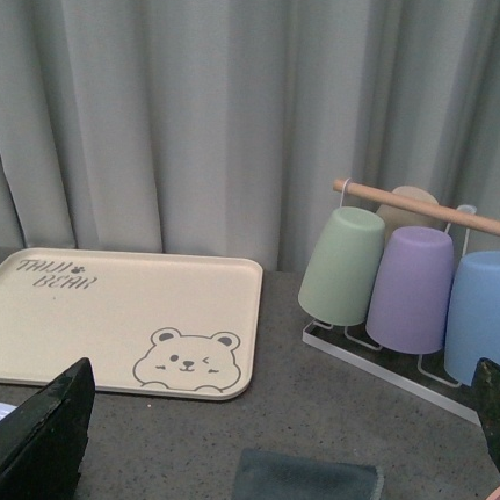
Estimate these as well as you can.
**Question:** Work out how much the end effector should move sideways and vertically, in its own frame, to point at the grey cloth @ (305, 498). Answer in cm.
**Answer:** 5cm right; 27cm down

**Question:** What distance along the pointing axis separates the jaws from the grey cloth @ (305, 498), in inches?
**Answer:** 6in

